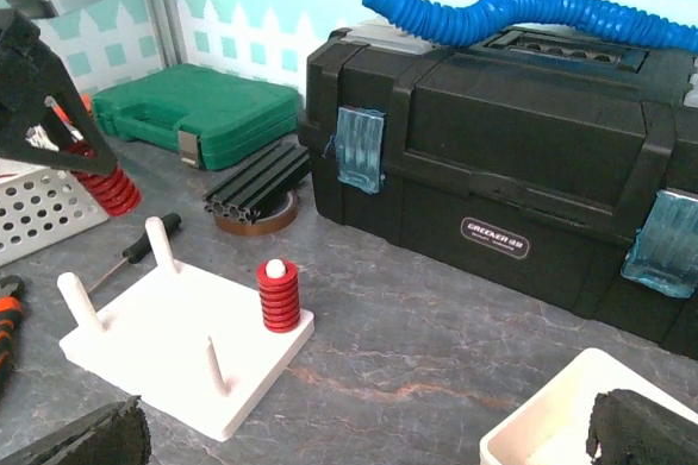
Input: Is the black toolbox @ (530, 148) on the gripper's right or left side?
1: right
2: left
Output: 1
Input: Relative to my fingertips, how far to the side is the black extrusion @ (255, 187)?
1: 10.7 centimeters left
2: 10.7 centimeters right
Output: 1
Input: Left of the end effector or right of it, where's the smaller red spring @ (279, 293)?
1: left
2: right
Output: 1
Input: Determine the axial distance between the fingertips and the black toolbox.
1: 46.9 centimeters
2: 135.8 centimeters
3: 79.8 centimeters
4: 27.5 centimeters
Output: 4
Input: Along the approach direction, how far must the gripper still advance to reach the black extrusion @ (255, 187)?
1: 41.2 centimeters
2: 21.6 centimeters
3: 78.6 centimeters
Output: 1
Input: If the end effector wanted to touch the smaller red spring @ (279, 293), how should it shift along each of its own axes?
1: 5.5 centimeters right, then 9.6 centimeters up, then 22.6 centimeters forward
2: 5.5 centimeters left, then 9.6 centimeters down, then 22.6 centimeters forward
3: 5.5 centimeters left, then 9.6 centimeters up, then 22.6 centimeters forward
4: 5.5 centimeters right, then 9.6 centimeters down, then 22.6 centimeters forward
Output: 2
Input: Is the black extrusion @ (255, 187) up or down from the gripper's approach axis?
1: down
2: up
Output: 1
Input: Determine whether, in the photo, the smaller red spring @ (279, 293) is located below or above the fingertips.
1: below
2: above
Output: 2
